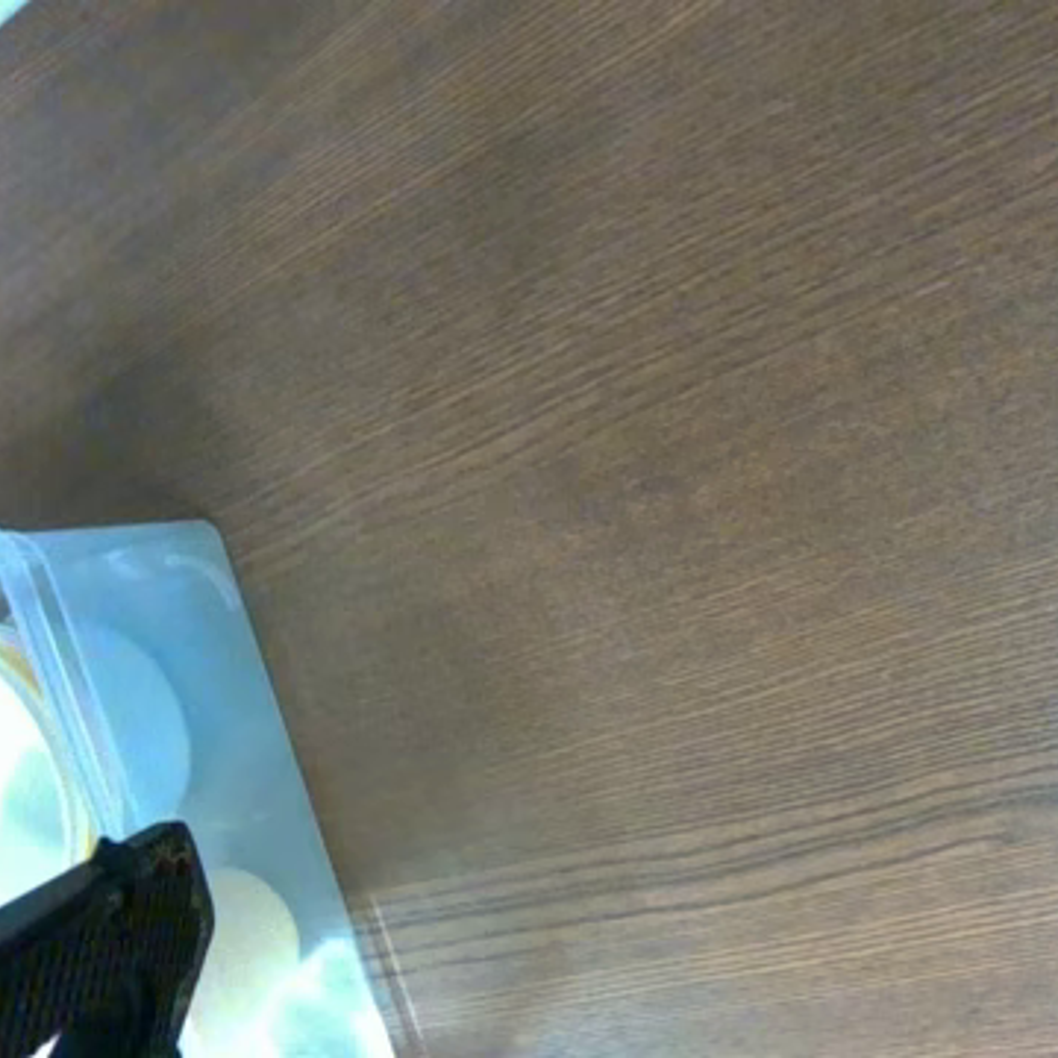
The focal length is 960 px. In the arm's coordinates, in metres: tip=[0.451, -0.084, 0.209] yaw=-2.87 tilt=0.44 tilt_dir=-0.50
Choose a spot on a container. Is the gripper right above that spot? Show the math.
Container: at (116, 601)
Spot straight below the gripper: (888, 555)
Offset right in the image ≈ -0.256 m
Offset up in the image ≈ -0.022 m
Image right, in the arm's axes = (cos(yaw), sin(yaw)) = (cos(-2.87), sin(-2.87)) = (-0.963, -0.268)
Image up, in the arm's axes = (-sin(yaw), cos(yaw)) = (0.268, -0.963)
Move = offset right × image right + offset up × image up = -0.256 × (-0.963, -0.268) + (-0.022) × (0.268, -0.963) = (0.241, 0.090) m
Goal = tip + move = (0.451, -0.084) + (0.241, 0.090) = (0.692, 0.006) m
Distance to move = √(0.241² + 0.090²) = 0.257 m
Lined up (within 0.02 m)? 0.257 ≥ 0.02, so no
